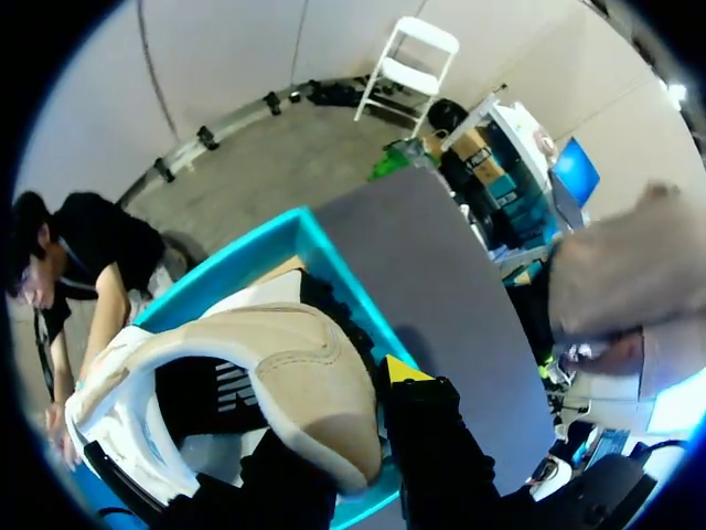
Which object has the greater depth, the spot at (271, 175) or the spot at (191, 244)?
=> the spot at (271, 175)
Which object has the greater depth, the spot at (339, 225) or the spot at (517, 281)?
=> the spot at (517, 281)
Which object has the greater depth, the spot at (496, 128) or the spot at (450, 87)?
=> the spot at (450, 87)
